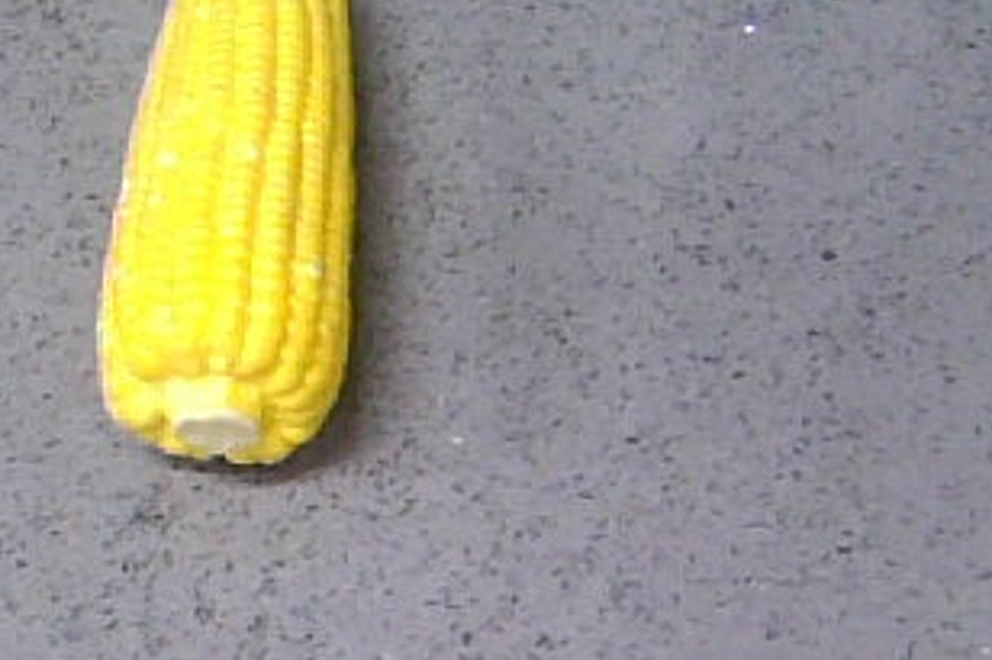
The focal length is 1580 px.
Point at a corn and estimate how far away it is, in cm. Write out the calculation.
Location: (233, 172)
Opposite edges: (126, 160), (355, 169)
Span in the image = sqrt((355 - 126)^2 + (169 - 160)^2) = 229 px
True span ≈ 4.9 cm
Depth = focal length * true span / span in the image = 1580 * 4.9 / 229 = 33.8 cm
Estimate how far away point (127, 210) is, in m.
0.34
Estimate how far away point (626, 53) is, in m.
0.42
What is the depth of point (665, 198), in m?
0.39
